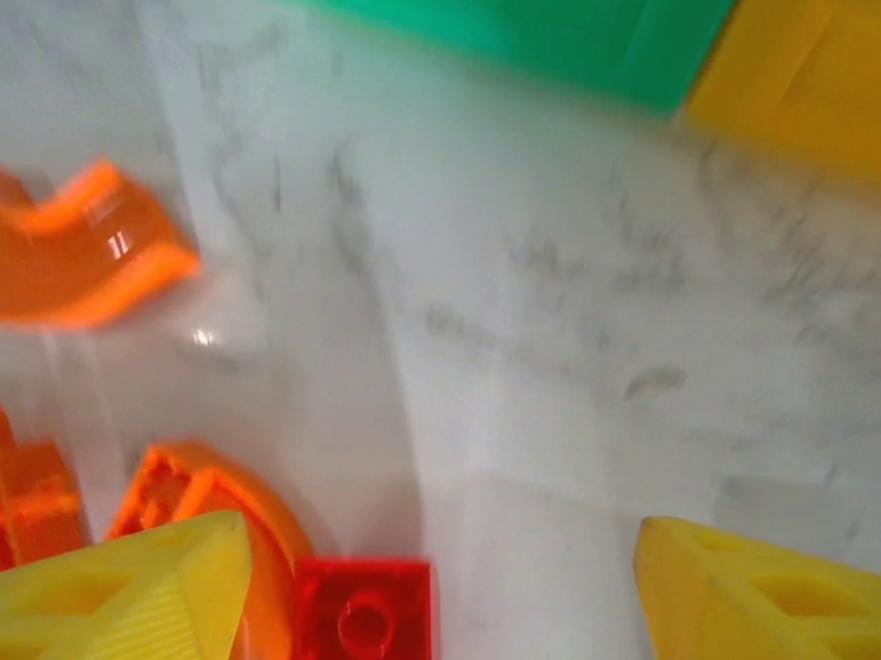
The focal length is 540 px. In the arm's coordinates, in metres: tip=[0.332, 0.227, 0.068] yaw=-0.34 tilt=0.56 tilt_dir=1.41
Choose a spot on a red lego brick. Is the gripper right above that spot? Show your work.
Red lego brick: at (362, 608)
Spot straight below the gripper: (466, 493)
Offset right in the picture ≈ -0.022 m
Offset up in the picture ≈ -0.024 m
Picture right, in the arm's axes = (cos(yaw), sin(yaw)) = (cos(-0.34), sin(-0.34)) = (0.943, -0.333)
Picture up, in the arm's axes = (-sin(yaw), cos(yaw)) = (0.333, 0.943)
Move = offset right · picture right + offset up · picture up = -0.022 · (0.943, -0.333) + (-0.024) · (0.333, 0.943) = (-0.029, -0.015) m
New position = tip + move = (0.332, 0.227) + (-0.029, -0.015) = (0.303, 0.212) m
Distance to move = √((-0.029)² + (-0.015)²) = 0.033 m
Lined up (within 0.02 m)? 0.033 ≥ 0.02, so no
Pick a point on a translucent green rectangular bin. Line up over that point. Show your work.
Translucent green rectangular bin: at (638, 51)
Spot straight below the gripper: (466, 493)
Offset right in the picture ≈ 0.039 m
Offset up in the picture ≈ 0.097 m
Picture right, in the arm's axes = (cos(yaw), sin(yaw)) = (cos(-0.34), sin(-0.34)) = (0.943, -0.333)
Picture up, in the arm's axes = (-sin(yaw), cos(yaw)) = (0.333, 0.943)
Move = offset right · picture right + offset up · picture up = 0.039 · (0.943, -0.333) + 0.097 · (0.333, 0.943) = (0.069, 0.078) m
New position = tip + move = (0.332, 0.227) + (0.069, 0.078) = (0.401, 0.305) m
Distance to move = √(0.069² + 0.078²) = 0.104 m
Lined up before moving (within 0.02 m)? 0.104 ≥ 0.02, so no
